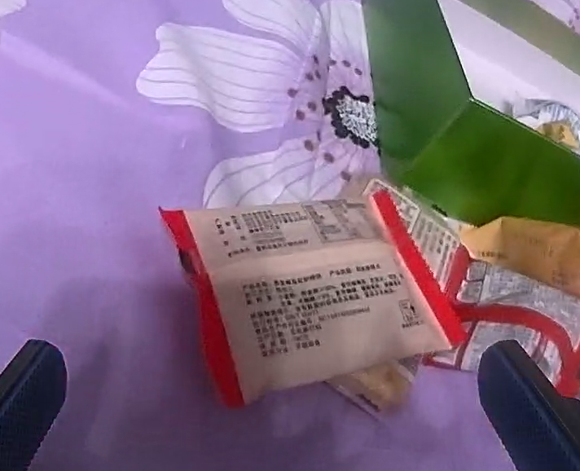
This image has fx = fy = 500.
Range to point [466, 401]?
19.5 cm
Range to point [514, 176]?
22.7 cm
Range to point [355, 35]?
31.7 cm
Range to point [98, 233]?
16.4 cm
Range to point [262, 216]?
17.3 cm
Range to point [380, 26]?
30.4 cm
